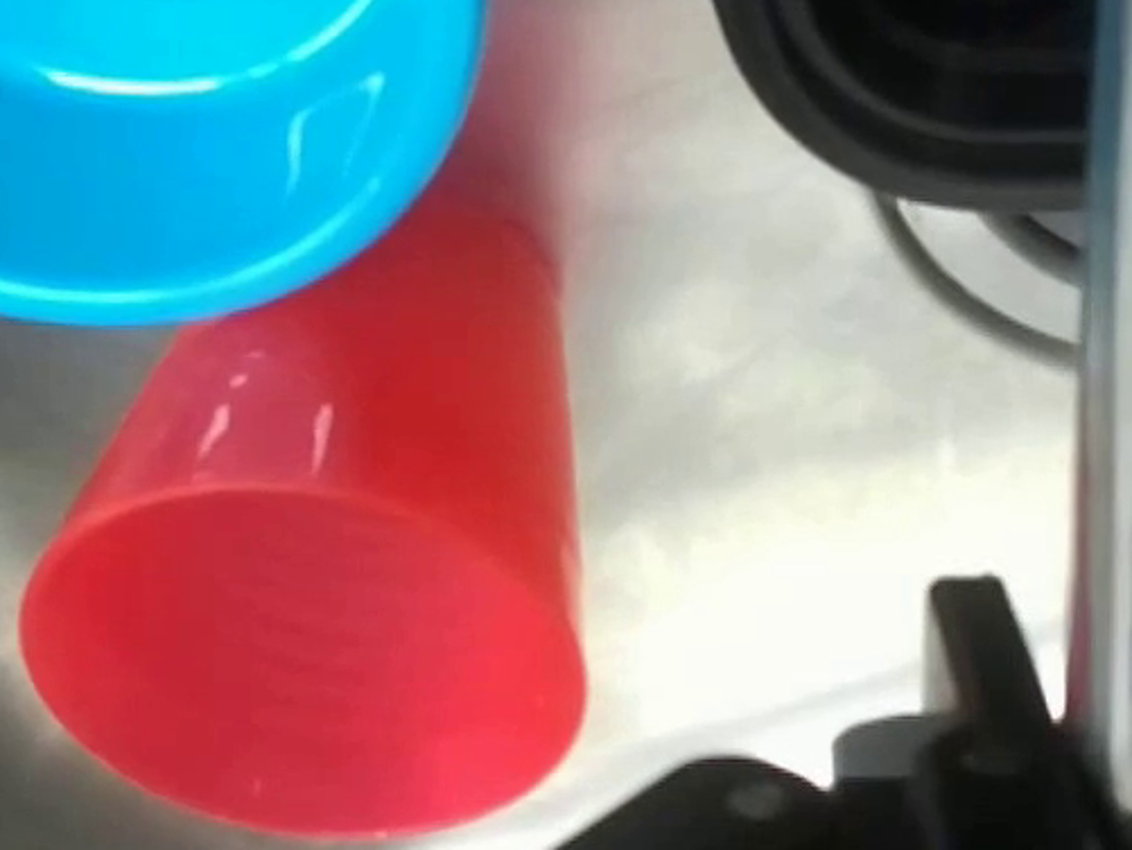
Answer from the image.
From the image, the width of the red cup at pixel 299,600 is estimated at 7.0 cm.
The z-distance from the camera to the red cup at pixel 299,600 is 23.2 cm.
